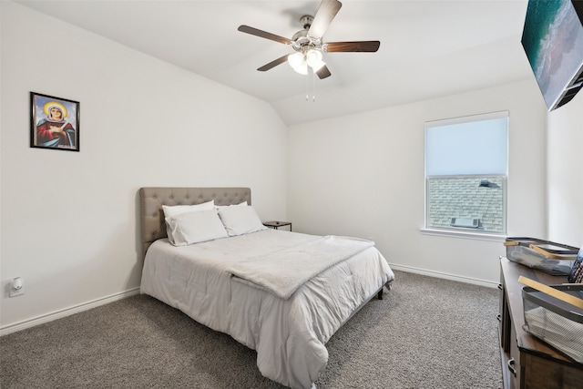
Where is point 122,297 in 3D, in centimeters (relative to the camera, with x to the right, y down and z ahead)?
(-189, 115, 282)

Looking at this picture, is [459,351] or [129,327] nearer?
[459,351]

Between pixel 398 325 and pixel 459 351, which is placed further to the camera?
pixel 398 325

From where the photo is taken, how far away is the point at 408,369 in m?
1.71

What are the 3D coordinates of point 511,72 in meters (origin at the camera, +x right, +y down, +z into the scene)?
(2.45, -1.36, 2.81)

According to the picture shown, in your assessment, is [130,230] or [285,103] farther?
[285,103]

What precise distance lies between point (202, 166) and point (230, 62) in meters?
1.40

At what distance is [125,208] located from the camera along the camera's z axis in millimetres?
2822

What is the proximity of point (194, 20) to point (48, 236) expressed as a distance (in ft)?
7.87

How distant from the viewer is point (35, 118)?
2.23 m

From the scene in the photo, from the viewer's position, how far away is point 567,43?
3.70 feet

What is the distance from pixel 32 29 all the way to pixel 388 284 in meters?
4.23

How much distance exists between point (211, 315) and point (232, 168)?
7.95 feet

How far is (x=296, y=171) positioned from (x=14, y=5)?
383cm

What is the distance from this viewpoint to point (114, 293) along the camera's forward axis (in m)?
2.77

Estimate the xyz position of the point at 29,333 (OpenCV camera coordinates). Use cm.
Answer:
(-220, 117, 212)

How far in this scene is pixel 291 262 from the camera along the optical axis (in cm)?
203

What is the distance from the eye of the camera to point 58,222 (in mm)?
2379

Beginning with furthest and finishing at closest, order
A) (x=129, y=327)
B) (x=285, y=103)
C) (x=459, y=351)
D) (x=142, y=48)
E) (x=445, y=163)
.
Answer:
1. (x=285, y=103)
2. (x=445, y=163)
3. (x=142, y=48)
4. (x=129, y=327)
5. (x=459, y=351)

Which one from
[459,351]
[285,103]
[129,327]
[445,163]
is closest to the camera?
[459,351]

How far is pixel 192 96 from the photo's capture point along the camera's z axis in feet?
11.2

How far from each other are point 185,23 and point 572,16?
8.80 feet

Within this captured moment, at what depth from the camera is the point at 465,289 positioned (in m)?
3.02
